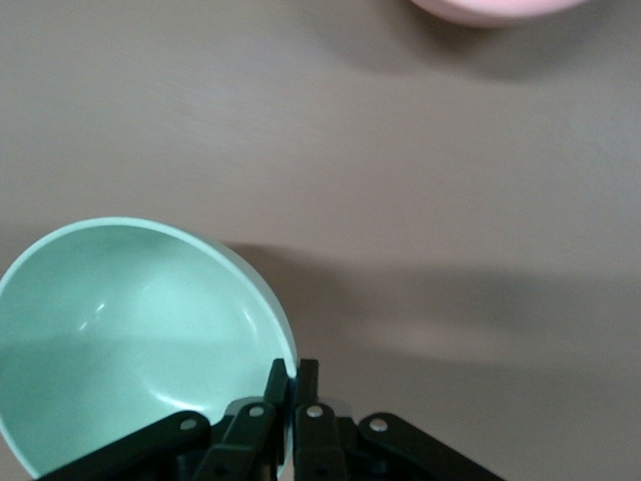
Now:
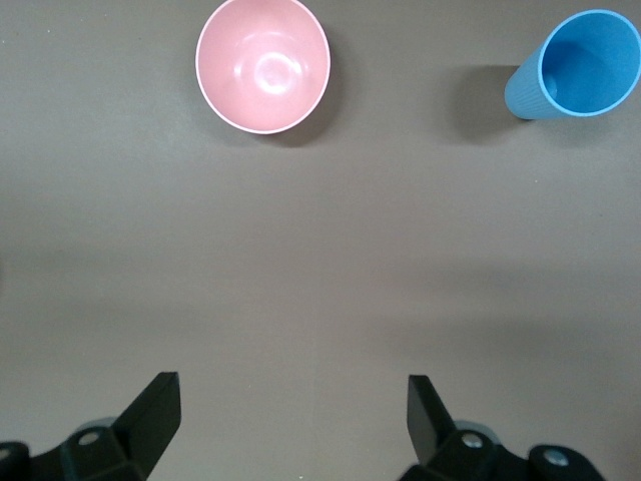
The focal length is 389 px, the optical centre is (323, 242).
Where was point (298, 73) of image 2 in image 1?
out of view
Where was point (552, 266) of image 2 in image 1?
out of view
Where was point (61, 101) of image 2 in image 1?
out of view
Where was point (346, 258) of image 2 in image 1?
[577, 319]
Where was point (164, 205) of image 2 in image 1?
[199, 186]
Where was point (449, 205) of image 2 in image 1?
out of view
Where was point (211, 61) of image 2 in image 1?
out of view
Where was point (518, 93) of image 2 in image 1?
out of view
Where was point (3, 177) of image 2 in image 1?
out of view
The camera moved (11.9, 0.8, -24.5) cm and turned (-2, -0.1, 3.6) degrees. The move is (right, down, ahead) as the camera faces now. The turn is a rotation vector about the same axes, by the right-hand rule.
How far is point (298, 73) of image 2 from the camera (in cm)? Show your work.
Same point in image 1: out of view, so can't triangulate
Estimated depth: about 42.2 cm
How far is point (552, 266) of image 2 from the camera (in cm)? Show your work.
Same point in image 1: out of view, so can't triangulate
Estimated depth: about 44.9 cm
